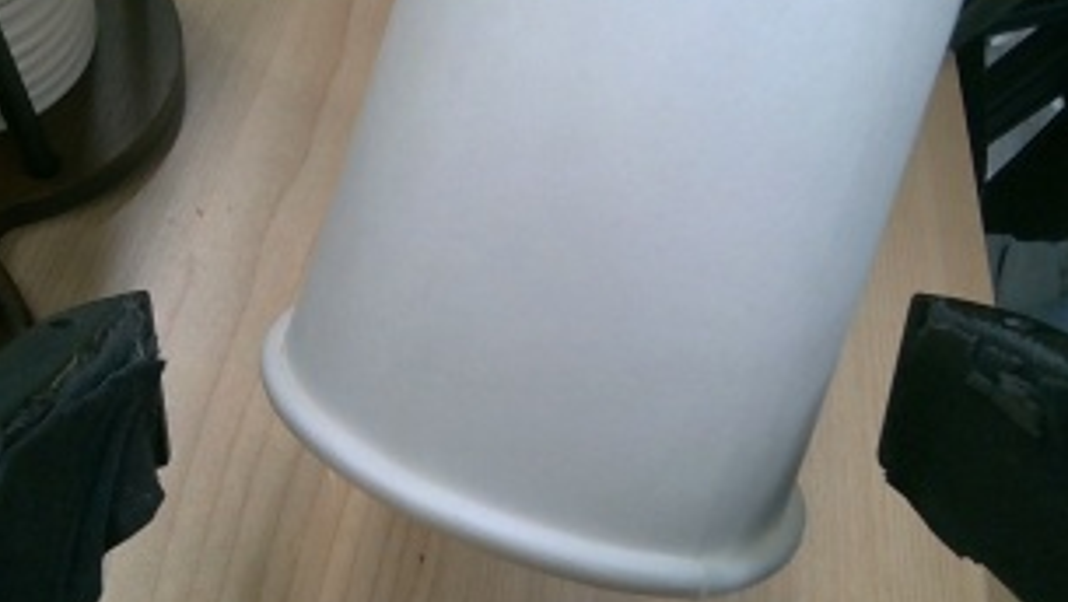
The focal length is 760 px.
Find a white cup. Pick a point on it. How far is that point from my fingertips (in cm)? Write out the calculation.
Where the fingertips would meet: at (512, 325), depth ≈ 11.2 cm
White cup: at (555, 344), depth ≈ 5.9 cm
Forward = object depth - fingertip depth = 5.9 - 11.2 = -5.3 cm
Right of the fingertips ≈ -0.1 cm
Down from the fingertips ≈ 0.1 cm
Straight-line distance = sqrt(forward^2 + right^2 + down^2) = sqrt((-5.3)^2 + (-0.1)^2 + 0.1^2) = 5.3 cm
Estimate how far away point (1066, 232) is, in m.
0.42
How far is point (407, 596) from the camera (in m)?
0.17
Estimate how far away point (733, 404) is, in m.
0.06
